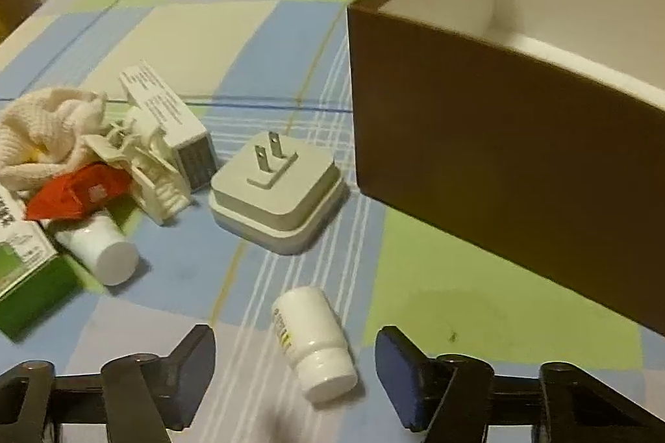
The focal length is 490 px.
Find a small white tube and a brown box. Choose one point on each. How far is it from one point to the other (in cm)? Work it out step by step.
Small white tube: at (308, 332), depth ≈ 20.3 cm
Brown box: at (582, 106), depth ≈ 15.6 cm
Offset across the image ≈ 13.6 cm
Depth offset = 20.3 - 15.6 = 4.7 cm
Distance = sqrt(offset across the image^2 + depth offset^2) = sqrt(13.6^2 + 4.7^2) = 14.4 cm
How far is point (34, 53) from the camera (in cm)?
47.7
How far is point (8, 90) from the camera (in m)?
0.432
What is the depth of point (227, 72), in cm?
38.9
